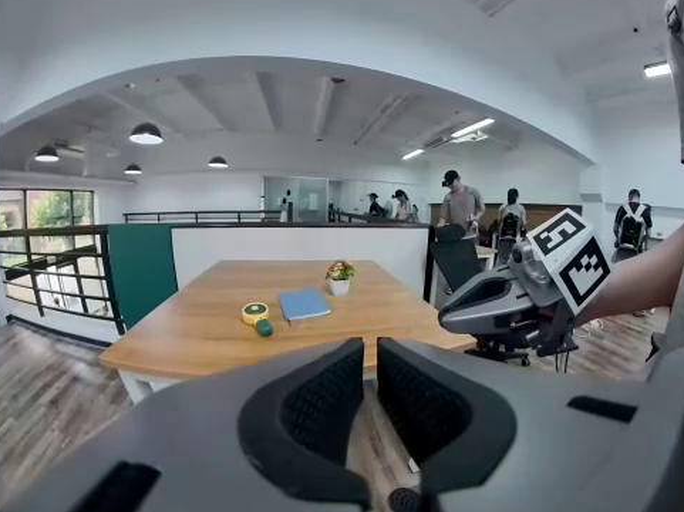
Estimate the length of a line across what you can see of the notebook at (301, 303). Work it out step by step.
True span ~ 15.7 cm
Edge pixels: (281, 307), (325, 300)
Apparent span = sqrt((325 - 281)**2 + (307 - 300)**2) = 45 px
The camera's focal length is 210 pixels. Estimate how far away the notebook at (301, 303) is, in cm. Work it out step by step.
Distance = focal length * true span / apparent span = 210 * 15.7 / 45 = 73.3 cm
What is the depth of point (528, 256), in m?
0.215
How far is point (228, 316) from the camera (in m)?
0.591
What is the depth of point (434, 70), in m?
1.540
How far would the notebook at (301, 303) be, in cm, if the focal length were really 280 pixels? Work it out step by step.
Distance = focal length * true span / apparent span = 280 * 15.7 / 45 = 97.7 cm
